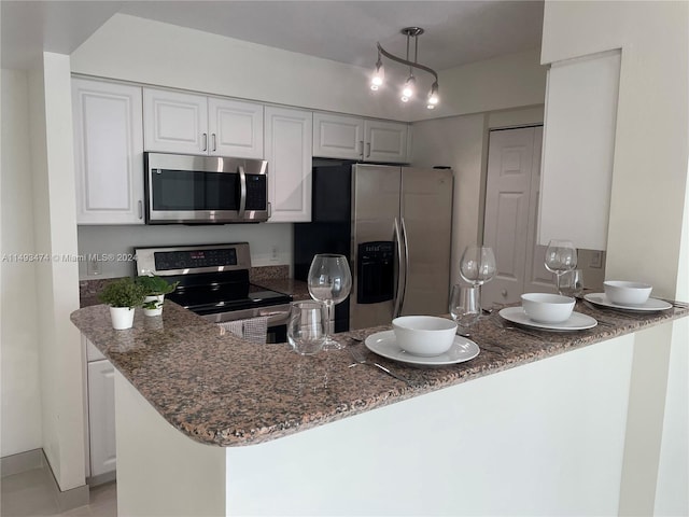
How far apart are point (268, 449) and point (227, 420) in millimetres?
211

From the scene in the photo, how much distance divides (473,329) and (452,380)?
42cm

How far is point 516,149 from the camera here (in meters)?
3.36

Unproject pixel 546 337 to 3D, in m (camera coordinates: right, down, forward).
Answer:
(0.54, 0.21, 1.36)

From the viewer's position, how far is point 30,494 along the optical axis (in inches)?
101

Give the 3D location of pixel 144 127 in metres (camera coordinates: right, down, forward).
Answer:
(-1.08, -0.71, 2.74)

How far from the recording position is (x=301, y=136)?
336 cm

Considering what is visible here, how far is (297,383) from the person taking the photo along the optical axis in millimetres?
981

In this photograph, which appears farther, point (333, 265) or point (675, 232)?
point (675, 232)

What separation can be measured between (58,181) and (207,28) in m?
1.23

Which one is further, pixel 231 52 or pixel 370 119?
pixel 370 119

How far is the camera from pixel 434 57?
3.37 meters

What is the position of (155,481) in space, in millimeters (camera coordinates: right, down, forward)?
(-474, 561, 1265)

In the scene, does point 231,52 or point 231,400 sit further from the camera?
point 231,52

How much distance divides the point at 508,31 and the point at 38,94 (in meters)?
2.44

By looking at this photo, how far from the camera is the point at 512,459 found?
1.49 metres

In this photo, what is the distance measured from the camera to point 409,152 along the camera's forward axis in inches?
159

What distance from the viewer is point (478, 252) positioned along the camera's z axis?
1574 millimetres

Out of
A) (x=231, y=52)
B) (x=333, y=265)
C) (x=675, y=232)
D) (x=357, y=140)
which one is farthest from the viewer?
(x=357, y=140)

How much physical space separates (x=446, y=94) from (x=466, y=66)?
24cm

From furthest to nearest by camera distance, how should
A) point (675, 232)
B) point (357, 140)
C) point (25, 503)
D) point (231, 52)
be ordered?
point (357, 140) > point (231, 52) > point (25, 503) > point (675, 232)

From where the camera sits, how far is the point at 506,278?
11.3ft

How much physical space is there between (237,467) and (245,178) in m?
2.34
